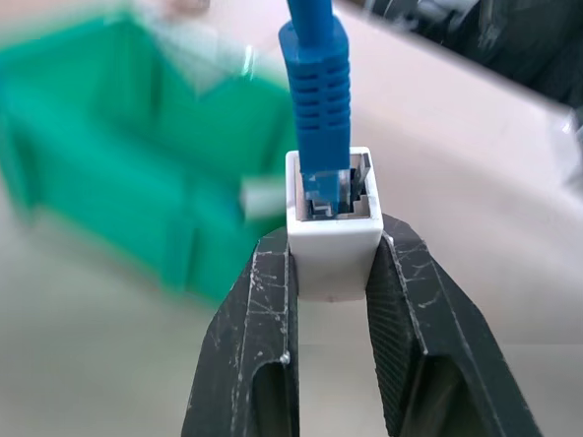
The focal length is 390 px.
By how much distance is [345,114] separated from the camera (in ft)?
0.219

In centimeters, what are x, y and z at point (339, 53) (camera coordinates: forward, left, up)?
(6.0, -0.7, 2.6)

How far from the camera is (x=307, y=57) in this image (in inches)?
2.39

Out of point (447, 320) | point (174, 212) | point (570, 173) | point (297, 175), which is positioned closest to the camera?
point (447, 320)

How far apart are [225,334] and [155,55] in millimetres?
232

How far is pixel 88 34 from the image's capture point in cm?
22.2

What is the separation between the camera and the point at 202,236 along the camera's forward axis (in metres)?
0.165

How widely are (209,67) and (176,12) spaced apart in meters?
0.234

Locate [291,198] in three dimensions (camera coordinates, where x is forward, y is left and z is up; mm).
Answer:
(79, 0, 4)

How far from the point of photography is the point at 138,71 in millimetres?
254

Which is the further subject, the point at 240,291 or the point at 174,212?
the point at 174,212

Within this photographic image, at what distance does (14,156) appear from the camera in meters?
0.185

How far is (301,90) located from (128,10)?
224 mm

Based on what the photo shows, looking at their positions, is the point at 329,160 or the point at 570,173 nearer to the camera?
the point at 329,160

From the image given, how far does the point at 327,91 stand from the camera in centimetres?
6.4

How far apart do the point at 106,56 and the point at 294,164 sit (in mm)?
214

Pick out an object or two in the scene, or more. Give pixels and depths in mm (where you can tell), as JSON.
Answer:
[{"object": "thin bright-blue cable", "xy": [316, 84]}, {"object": "tiny white boxy plastic coupler", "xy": [333, 237], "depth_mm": 77}]

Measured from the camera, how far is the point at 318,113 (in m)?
0.067
